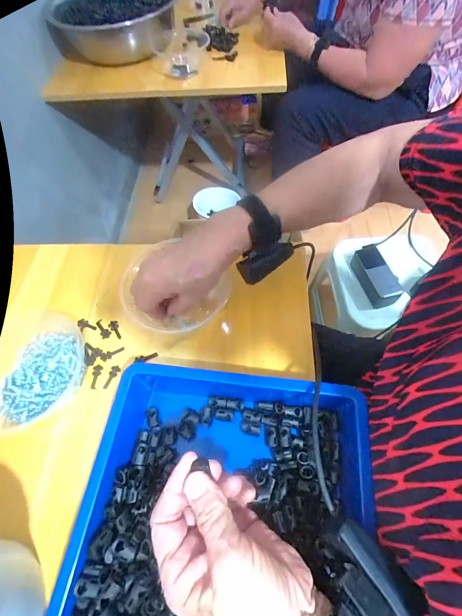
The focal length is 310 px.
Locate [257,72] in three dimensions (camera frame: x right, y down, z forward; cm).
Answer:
(7.1, -62.5, 78.5)

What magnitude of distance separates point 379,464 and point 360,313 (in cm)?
44.7

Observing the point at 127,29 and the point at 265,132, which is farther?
the point at 265,132

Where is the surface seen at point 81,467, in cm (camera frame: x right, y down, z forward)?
(-16.8, 17.9, 36.1)

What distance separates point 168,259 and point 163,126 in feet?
3.670

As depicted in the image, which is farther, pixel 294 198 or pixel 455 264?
pixel 294 198

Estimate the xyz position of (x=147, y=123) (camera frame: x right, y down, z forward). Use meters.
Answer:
(-0.316, -0.708, 1.158)

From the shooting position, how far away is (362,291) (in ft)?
2.260

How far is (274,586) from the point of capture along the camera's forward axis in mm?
192

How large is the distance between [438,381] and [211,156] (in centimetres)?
115.8

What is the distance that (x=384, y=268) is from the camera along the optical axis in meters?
0.650

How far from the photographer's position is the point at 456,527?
0.617 feet

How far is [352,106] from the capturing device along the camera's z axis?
2.462ft

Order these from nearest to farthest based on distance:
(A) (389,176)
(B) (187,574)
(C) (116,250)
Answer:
1. (B) (187,574)
2. (A) (389,176)
3. (C) (116,250)

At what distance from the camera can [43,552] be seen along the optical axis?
0.320 meters

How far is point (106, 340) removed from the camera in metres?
0.417

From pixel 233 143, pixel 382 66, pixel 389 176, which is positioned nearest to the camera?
pixel 389 176

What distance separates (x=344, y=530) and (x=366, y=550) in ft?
0.057

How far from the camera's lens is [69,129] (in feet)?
2.835

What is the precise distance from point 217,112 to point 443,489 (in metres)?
1.546

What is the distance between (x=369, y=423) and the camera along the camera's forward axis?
28.6cm

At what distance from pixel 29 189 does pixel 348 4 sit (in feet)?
3.097
